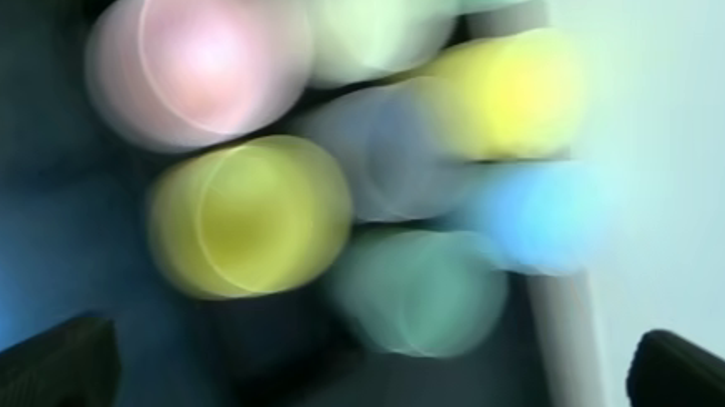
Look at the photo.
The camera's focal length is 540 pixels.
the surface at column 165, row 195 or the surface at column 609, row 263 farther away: the surface at column 609, row 263
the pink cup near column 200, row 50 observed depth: 10.5 inches
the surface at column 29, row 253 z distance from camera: 11.4 inches
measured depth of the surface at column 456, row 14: 15.0 inches
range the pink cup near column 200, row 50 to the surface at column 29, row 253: 5.8 inches
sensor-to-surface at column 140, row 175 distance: 12.5 inches
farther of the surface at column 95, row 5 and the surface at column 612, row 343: the surface at column 612, row 343
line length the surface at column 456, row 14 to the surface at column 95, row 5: 9.2 inches
